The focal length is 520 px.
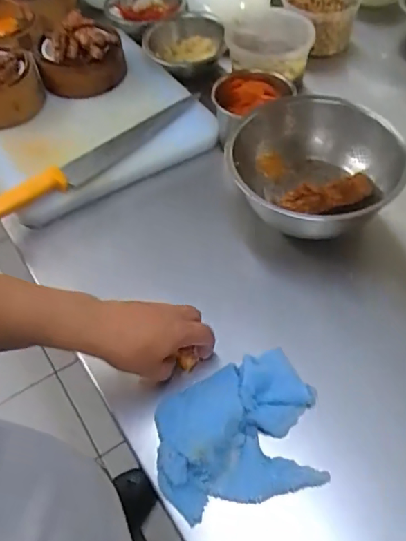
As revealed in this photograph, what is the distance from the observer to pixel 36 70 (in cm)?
93.1

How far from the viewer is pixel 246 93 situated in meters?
0.858

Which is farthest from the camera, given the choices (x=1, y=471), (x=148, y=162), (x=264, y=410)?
(x=148, y=162)

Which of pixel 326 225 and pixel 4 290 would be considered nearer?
pixel 4 290

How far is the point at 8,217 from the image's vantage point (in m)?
0.788

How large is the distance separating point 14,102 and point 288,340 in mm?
590

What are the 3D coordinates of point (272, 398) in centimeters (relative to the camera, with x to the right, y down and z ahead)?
(7.6, 14.1, 57.0)

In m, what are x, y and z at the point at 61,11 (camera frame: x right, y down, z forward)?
(-0.314, -0.578, 1.205)

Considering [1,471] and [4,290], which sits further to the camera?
[4,290]

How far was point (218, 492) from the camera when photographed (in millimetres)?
520

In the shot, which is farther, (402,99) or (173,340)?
(402,99)

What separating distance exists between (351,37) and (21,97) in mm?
626

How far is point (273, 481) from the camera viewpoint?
20.12 inches

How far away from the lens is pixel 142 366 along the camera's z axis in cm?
54.6

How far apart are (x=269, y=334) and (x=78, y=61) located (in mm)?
584

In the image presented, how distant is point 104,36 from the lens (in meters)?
0.961

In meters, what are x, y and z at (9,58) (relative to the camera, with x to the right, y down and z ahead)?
(-0.322, -0.355, 0.908)

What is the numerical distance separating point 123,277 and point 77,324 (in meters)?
0.299

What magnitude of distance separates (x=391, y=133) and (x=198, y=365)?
0.405 metres

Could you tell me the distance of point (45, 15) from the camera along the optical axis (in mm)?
1199

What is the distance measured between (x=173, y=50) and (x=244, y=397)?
0.754m

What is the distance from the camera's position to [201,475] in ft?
1.716

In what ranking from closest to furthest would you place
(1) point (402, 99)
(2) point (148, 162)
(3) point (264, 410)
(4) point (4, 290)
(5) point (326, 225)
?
(4) point (4, 290) < (3) point (264, 410) < (5) point (326, 225) < (2) point (148, 162) < (1) point (402, 99)
